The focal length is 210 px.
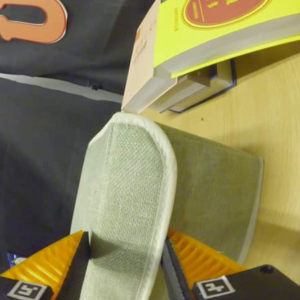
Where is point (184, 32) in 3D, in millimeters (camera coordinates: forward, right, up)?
(212, 48, 162)

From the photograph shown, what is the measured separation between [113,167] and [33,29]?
0.77 m

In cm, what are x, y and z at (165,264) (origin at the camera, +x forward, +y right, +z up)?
(9.5, 1.1, -7.1)

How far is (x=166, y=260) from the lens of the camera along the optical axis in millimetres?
96

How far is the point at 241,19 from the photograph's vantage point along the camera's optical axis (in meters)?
0.15

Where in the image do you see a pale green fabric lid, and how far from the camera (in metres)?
(126, 187), 0.114 metres

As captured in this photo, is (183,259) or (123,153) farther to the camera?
(123,153)

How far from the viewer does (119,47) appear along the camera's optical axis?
61.5 centimetres

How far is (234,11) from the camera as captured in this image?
0.509 feet

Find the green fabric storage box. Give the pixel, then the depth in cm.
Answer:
(217, 193), 16.3 cm

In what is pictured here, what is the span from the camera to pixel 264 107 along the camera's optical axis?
0.23 meters

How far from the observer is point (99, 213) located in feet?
0.37

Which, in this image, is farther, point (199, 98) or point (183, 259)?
point (199, 98)

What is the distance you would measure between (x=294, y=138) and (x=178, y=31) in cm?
19.9

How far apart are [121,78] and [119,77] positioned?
0.01 m

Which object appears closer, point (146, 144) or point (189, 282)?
point (189, 282)

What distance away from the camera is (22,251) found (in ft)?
2.65

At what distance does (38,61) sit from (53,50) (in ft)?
0.47

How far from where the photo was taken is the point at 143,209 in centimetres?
11.0
